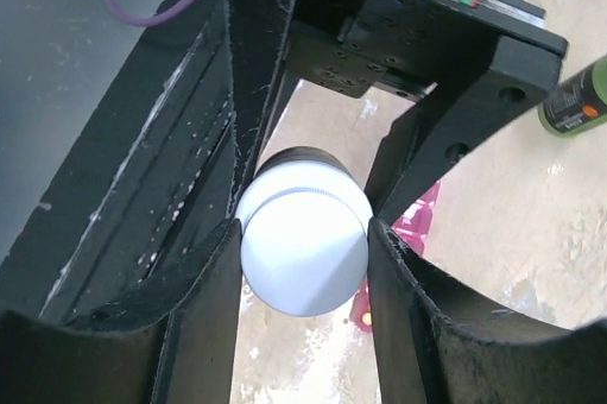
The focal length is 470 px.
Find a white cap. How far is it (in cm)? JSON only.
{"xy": [304, 213], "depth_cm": 13.7}
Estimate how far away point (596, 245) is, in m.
0.424
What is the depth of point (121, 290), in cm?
39.1
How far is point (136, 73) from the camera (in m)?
0.423
